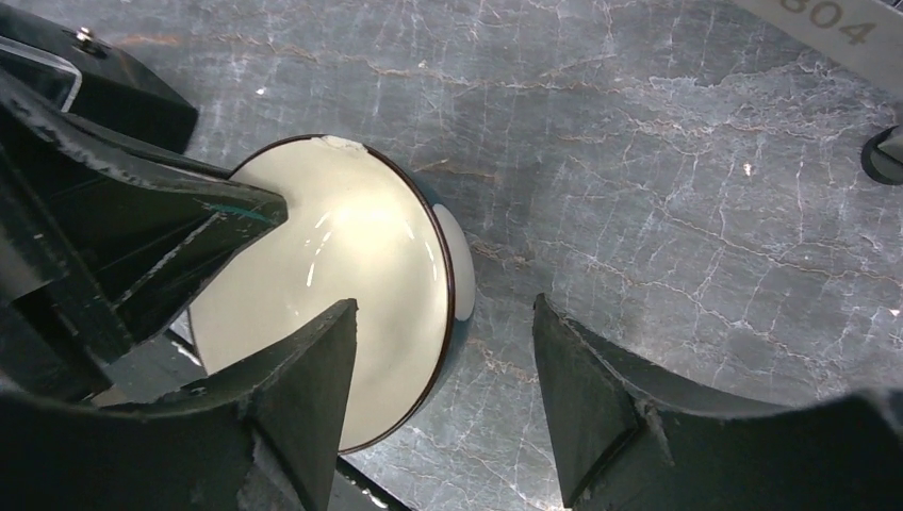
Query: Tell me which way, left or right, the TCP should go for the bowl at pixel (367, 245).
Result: Left.
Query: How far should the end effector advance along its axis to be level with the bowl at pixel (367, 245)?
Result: About 46 mm.
